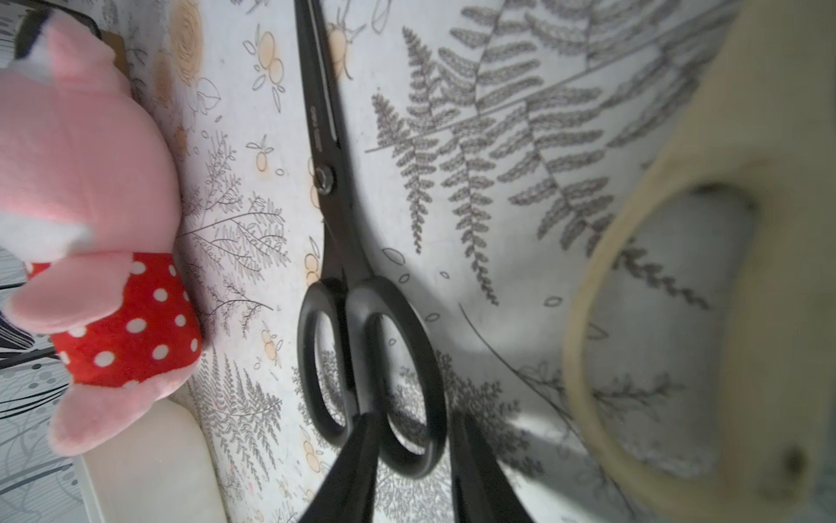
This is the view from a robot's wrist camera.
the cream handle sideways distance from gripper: right: 0.053 m
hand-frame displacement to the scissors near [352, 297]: left: 0.023 m / up: 0.031 m / forward: 0.025 m
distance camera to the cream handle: 0.046 m
